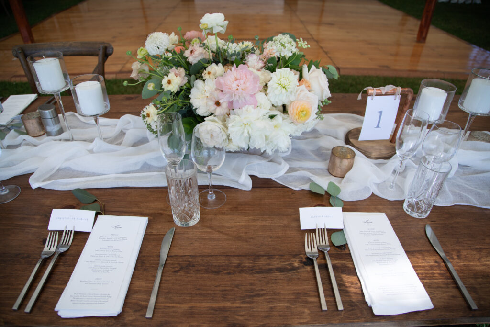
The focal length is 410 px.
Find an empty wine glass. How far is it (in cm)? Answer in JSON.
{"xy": [406, 147], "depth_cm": 84.8}
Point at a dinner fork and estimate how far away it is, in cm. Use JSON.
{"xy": [58, 250], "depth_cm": 74.3}
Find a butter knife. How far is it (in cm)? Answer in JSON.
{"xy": [160, 269], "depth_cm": 70.7}
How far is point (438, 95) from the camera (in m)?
0.925
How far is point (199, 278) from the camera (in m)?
0.701
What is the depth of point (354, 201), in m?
0.862
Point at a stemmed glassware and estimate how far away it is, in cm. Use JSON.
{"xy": [50, 76], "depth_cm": 101.5}
